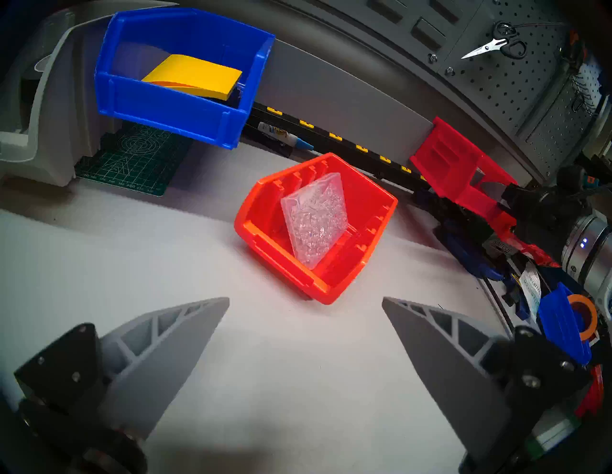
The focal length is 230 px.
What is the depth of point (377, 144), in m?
0.355
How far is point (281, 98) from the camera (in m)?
0.294
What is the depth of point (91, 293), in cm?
13.7
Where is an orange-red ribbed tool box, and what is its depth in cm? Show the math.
Position in the image: (328, 285)
Opposite edges: (259, 180), (368, 258)
Span in the image = sqrt((368 - 259)**2 + (258 - 180)**2) = 134 px
Real span ~ 10.3 cm
Depth = focal length * real span / span in the image = 230 * 10.3 / 134 = 17.7 cm
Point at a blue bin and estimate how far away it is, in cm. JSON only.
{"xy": [141, 38], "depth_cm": 13.2}
